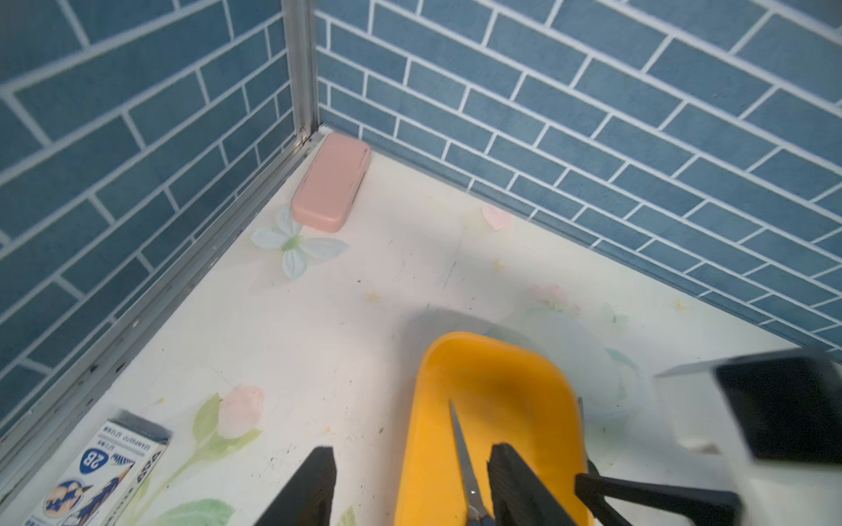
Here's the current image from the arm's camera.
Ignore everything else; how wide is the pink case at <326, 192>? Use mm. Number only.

73

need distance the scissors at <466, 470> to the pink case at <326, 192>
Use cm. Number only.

35.1

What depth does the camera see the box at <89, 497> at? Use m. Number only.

0.221

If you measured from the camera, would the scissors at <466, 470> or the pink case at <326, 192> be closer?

scissors

